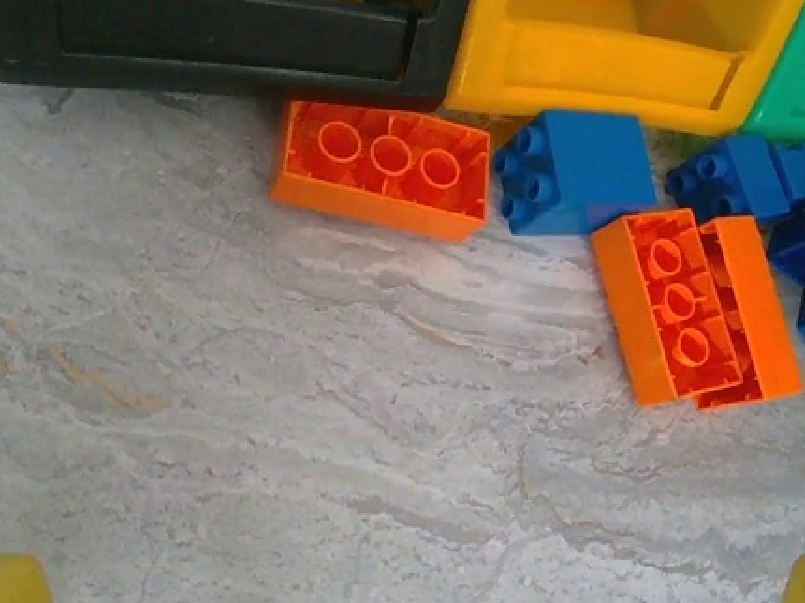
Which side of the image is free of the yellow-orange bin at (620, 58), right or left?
Left.

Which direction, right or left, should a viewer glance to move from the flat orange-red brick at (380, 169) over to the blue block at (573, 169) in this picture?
Right.

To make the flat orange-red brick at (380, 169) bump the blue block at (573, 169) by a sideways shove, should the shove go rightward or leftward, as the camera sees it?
Rightward.

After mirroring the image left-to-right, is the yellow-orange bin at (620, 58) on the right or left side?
Left.

